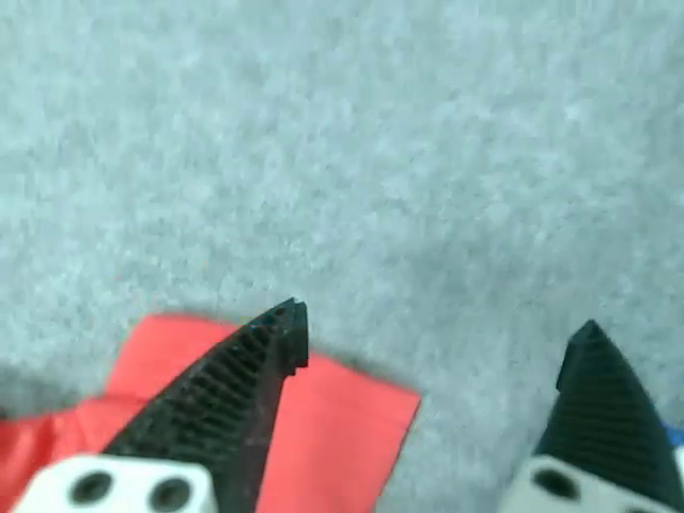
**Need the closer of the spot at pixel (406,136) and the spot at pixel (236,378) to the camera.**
The spot at pixel (236,378)

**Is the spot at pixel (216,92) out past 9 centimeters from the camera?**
Yes

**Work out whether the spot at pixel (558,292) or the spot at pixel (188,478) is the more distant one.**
The spot at pixel (558,292)

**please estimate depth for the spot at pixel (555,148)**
About 17.9 centimeters

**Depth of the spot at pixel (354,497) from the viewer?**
About 18.3 centimeters

